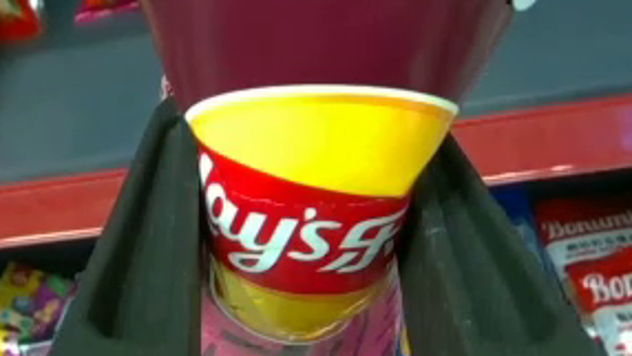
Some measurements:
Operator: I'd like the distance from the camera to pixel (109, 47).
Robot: 0.522 m.
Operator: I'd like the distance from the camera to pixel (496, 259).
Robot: 0.089 m.
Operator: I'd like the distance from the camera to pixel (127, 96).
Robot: 0.472 m.
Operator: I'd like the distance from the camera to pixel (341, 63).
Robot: 0.074 m.
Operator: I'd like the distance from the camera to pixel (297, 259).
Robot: 0.098 m.
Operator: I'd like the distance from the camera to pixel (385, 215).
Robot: 0.095 m.
